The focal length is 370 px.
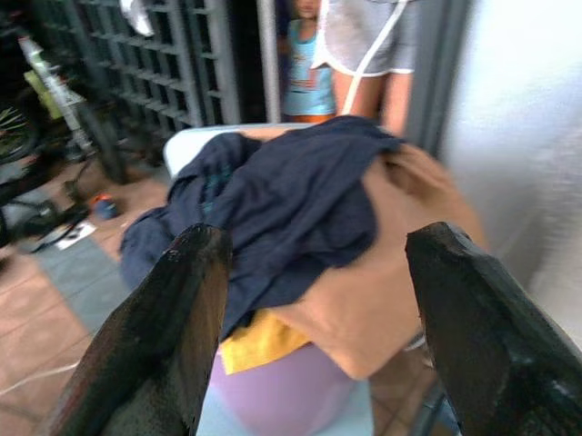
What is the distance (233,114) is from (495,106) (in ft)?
2.735

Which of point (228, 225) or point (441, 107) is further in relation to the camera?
point (441, 107)

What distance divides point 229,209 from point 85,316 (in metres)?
1.056

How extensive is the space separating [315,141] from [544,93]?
59.9 cm

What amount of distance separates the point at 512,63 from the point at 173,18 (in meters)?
1.049

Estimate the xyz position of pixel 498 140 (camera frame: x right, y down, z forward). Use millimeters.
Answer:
(443, -157, 785)

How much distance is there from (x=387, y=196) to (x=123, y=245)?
0.289 metres

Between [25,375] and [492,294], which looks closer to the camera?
[492,294]

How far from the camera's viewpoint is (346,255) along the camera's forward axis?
28.8cm

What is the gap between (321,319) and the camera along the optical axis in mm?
282

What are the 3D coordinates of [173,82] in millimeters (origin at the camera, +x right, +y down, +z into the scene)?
(-468, -522, 1459)

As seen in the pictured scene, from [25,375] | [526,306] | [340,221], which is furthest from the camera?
[25,375]

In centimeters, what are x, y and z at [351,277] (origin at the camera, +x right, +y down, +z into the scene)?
(4.7, 5.0, 28.9)

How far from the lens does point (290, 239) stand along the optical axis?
10.98 inches

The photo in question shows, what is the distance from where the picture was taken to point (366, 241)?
0.951 ft

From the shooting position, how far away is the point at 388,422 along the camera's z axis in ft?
2.966

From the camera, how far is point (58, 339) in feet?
3.481

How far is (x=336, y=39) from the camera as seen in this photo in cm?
92.1

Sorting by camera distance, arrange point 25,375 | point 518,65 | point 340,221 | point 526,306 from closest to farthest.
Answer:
1. point 526,306
2. point 340,221
3. point 518,65
4. point 25,375

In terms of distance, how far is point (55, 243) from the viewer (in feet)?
4.575

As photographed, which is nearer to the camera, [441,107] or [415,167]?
[415,167]

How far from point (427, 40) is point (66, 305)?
1245 millimetres

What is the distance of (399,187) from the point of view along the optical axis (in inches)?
13.15
